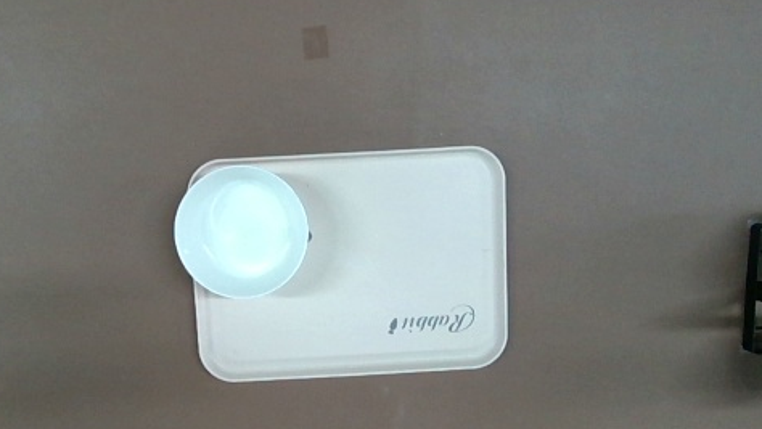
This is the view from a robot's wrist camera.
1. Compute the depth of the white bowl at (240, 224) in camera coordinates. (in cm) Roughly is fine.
The camera is 59 cm from the white bowl at (240, 224).
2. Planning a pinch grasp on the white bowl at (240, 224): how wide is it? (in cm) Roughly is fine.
12 cm
